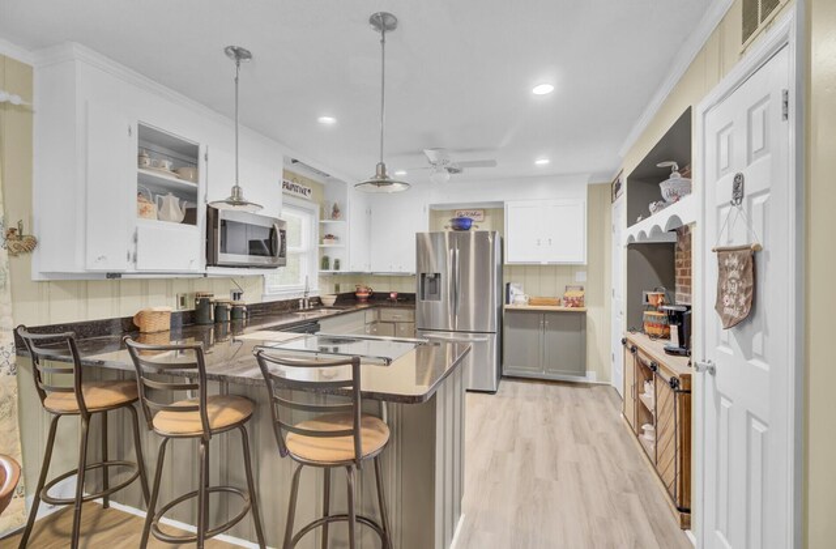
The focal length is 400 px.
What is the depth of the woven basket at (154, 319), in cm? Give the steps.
Edge pixels: (132, 320), (171, 319)
Physical size ≈ 26.0 cm
Size in pixels = √((171 - 132)² + (320 - 319)²) = 39 px
Depth = focal length · physical size / size in pixels = 400 · 26.0 / 39 = 266.7 cm
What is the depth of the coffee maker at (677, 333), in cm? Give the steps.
Edge pixels: (677, 304), (677, 354)
Physical size ≈ 30.9 cm
Size in pixels = 354 - 304 = 50 px
Depth = focal length · physical size / size in pixels = 400 · 30.9 / 50 = 247.2 cm
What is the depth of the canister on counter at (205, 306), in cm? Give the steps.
Edge pixels: (204, 292), (204, 325)
Physical size ≈ 25.8 cm
Size in pixels = 325 - 292 = 33 px
Depth = focal length · physical size / size in pixels = 400 · 25.8 / 33 = 312.7 cm
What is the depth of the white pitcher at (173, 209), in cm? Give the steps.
Edge pixels: (171, 193), (171, 222)
Physical size ≈ 19.5 cm
Size in pixels = 222 - 193 = 29 px
Depth = focal length · physical size / size in pixels = 400 · 19.5 / 29 = 269.0 cm
